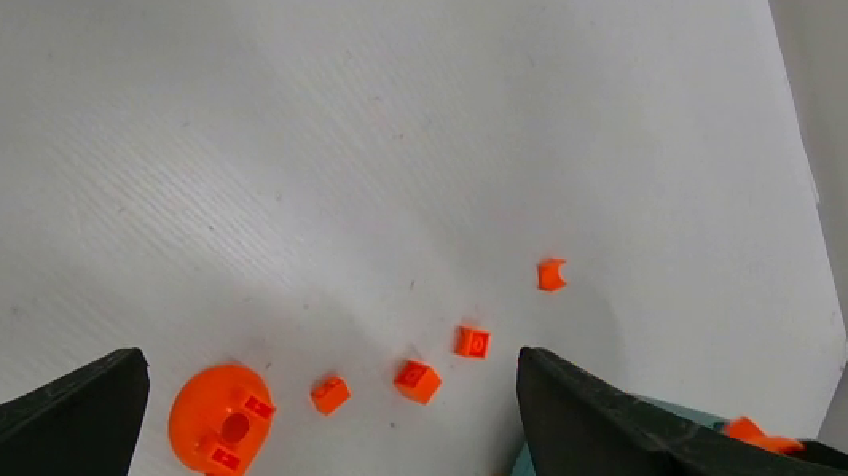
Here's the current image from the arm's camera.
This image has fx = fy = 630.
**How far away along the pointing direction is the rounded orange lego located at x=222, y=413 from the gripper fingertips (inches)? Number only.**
1.6

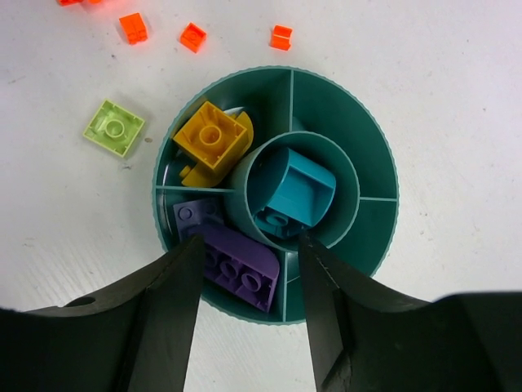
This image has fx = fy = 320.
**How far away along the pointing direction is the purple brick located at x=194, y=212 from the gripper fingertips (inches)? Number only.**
1.9

